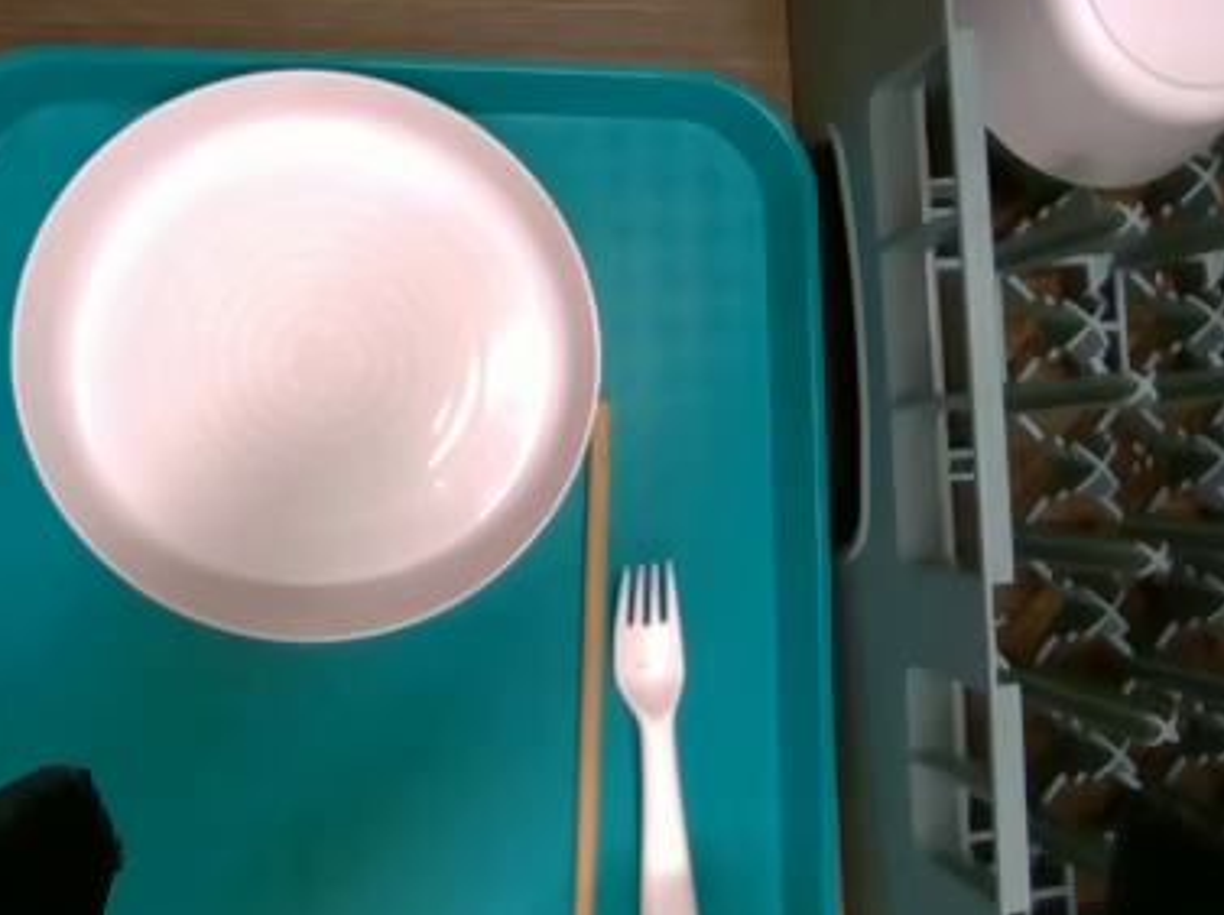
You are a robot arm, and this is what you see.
Prompt: the plate at (310, 345) how wide
Report lengths in cm. Return JSON.
Response: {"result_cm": 18.6}

Prompt: Distance of the chopstick at (599, 436) from the lens (cm)? Return JSON.
Response: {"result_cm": 37.5}

